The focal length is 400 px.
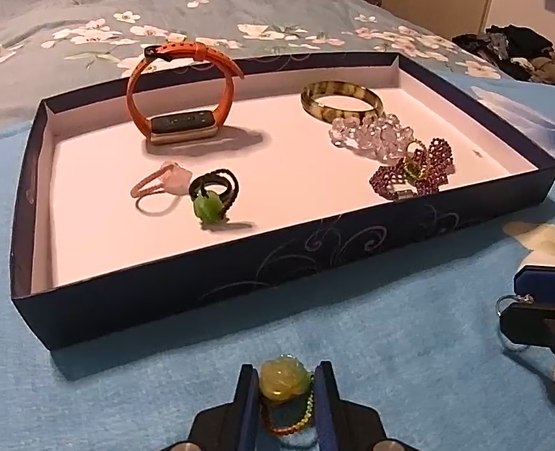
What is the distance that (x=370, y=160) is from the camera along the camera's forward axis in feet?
0.80

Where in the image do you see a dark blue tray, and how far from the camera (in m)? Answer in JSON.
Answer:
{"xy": [164, 305], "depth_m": 0.145}

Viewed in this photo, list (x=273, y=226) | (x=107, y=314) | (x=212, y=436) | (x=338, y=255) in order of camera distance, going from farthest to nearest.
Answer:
(x=273, y=226) > (x=338, y=255) > (x=107, y=314) > (x=212, y=436)

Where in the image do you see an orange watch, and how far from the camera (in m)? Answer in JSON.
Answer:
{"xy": [177, 97], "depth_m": 0.277}

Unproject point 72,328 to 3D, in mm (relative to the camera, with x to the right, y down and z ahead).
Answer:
(-77, 36, 132)

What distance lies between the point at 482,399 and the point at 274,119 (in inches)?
8.48

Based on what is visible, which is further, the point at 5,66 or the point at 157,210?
the point at 5,66

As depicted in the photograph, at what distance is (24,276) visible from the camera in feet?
0.42

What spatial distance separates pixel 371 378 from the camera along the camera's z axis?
0.443 feet

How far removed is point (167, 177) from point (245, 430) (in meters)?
0.15

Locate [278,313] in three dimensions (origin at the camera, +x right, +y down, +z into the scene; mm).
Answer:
(0, 34, 155)

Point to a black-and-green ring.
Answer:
[211, 199]

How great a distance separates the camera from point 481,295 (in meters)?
0.17

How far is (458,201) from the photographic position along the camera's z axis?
7.12 inches

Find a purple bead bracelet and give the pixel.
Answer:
(412, 173)

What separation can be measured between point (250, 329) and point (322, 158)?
0.13m

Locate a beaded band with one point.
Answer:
[276, 382]

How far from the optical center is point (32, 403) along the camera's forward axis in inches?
4.55

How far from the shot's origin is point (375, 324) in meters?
0.15

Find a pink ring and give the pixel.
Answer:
(158,184)

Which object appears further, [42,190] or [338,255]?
[42,190]

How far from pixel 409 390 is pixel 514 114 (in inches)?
12.88

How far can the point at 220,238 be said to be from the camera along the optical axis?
184 mm
